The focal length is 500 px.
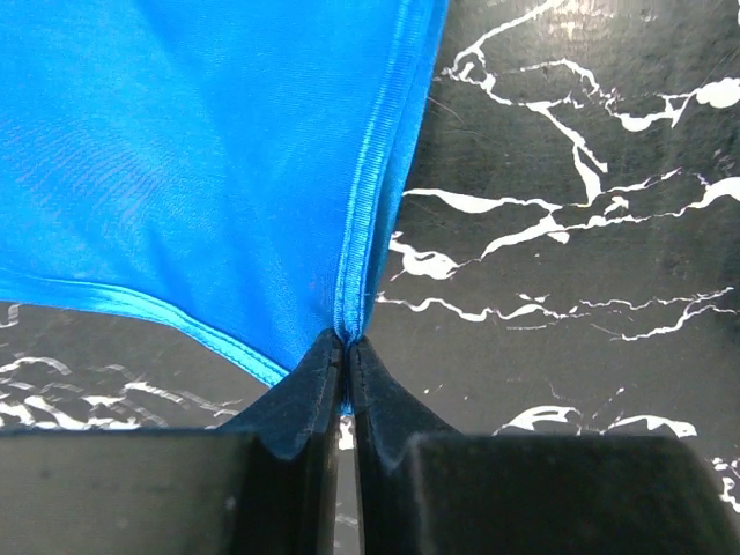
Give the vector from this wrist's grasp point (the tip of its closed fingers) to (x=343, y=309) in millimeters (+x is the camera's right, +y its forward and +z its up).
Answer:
(0, -9, 10)

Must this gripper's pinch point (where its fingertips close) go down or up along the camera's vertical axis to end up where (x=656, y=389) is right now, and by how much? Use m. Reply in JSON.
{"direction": "down", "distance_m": 0.028}

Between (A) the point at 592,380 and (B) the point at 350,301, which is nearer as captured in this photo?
(B) the point at 350,301

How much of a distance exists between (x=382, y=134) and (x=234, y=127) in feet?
0.16

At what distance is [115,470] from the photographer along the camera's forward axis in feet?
0.10

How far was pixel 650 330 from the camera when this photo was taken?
0.20 m

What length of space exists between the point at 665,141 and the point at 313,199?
4.75 inches

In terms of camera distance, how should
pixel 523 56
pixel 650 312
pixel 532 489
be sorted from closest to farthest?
pixel 532 489 < pixel 523 56 < pixel 650 312

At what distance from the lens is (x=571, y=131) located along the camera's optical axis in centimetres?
17.3

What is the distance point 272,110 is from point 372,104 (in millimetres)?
31

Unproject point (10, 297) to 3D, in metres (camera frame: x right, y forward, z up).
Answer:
(-0.153, 0.206, -0.009)

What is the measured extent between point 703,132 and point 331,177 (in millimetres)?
125

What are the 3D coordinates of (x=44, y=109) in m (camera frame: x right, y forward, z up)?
(-0.111, 0.166, 0.057)

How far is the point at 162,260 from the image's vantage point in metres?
0.18

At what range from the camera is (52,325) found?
0.23m

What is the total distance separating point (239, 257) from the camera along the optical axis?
0.17 metres

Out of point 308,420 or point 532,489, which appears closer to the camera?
point 532,489

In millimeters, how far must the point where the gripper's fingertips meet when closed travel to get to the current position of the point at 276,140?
66

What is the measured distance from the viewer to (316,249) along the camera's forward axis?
0.17m

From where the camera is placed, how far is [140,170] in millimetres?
168

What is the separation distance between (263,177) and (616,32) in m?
0.12

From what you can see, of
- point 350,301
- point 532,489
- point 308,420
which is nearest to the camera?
point 532,489

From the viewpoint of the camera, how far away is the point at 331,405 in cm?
9.4

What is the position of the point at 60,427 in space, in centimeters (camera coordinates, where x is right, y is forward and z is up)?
(-16.2, 25.3, -7.8)

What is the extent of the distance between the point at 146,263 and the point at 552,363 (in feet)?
0.55

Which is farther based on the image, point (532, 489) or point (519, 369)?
point (519, 369)

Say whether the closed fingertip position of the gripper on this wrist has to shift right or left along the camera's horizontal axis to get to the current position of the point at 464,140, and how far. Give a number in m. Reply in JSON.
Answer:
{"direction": "right", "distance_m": 0.041}
